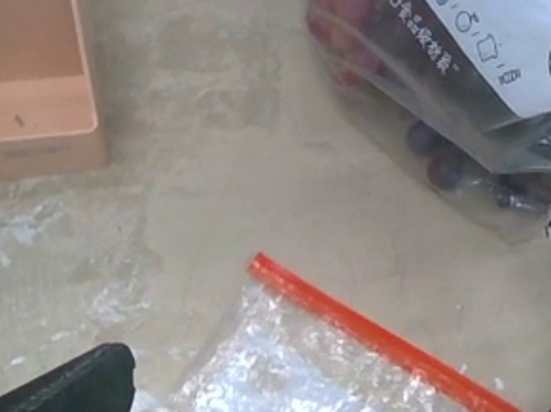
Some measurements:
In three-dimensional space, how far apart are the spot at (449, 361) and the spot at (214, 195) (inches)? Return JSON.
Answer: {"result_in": 6.3}
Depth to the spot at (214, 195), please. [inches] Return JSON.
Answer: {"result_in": 16.7}
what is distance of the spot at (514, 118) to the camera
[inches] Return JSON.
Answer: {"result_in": 12.3}
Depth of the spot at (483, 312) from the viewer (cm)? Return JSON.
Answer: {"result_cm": 40.7}
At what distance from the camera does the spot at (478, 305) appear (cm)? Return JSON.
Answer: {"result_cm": 40.9}
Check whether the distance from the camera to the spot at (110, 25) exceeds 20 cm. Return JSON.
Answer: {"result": true}
